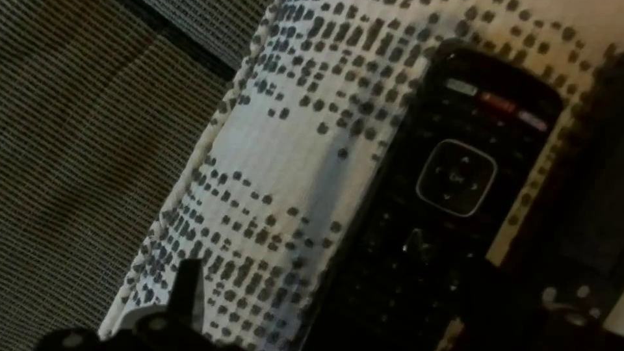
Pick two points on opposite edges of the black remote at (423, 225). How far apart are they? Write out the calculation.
True size ~ 5.5 cm
Endpoints: (365, 196), (484, 256)
Apparent size = sqrt((484 - 365)**2 + (256 - 196)**2) = 133 px
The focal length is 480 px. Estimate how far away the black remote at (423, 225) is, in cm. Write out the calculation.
Depth = focal length * true size / apparent size = 480 * 5.5 / 133 = 19.8 cm
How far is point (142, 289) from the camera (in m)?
0.247
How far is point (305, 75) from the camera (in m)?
0.215
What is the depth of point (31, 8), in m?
0.345
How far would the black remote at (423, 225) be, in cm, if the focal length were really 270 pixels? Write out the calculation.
Depth = focal length * true size / apparent size = 270 * 5.5 / 133 = 11.2 cm
